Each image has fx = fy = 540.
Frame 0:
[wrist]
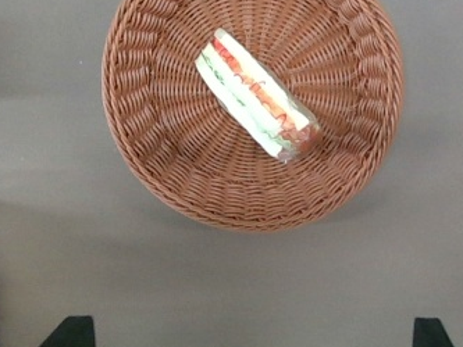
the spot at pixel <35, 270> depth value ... 664 mm
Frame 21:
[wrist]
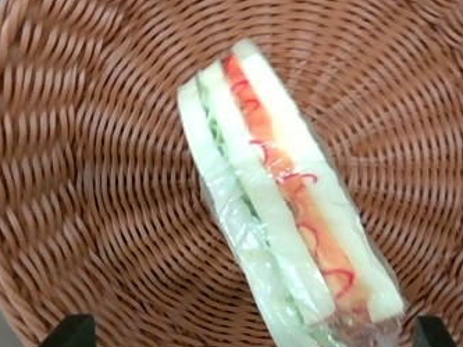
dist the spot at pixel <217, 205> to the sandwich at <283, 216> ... 31 mm
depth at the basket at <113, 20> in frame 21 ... 281 mm
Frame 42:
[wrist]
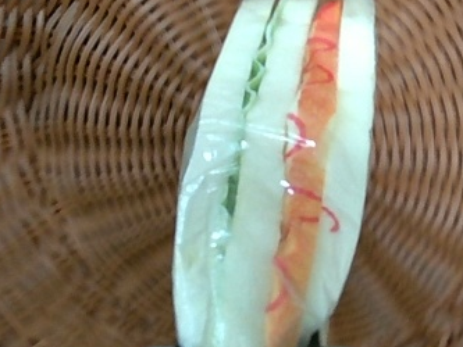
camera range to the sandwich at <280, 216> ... 138 mm
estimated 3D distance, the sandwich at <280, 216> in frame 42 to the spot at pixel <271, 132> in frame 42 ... 23 mm
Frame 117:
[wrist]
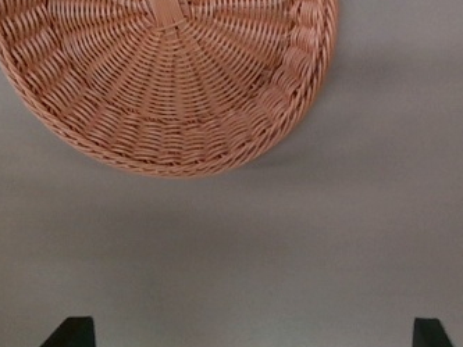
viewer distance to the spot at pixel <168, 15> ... 483 mm
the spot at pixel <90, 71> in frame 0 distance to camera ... 590 mm
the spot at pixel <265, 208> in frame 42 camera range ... 139 mm
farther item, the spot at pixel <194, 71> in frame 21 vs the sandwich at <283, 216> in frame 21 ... the spot at pixel <194, 71> in frame 21
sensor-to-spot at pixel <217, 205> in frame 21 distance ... 223 mm
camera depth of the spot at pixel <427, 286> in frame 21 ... 288 mm
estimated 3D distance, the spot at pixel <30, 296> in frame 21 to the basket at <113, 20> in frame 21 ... 143 mm
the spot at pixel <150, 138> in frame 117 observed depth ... 518 mm
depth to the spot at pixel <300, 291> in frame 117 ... 599 mm
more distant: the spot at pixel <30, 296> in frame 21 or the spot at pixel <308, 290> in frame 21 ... the spot at pixel <30, 296> in frame 21
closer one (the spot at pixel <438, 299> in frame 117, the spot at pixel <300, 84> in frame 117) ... the spot at pixel <300, 84> in frame 117
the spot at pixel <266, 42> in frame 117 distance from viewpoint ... 480 mm
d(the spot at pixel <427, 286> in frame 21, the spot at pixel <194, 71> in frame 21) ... 172 mm
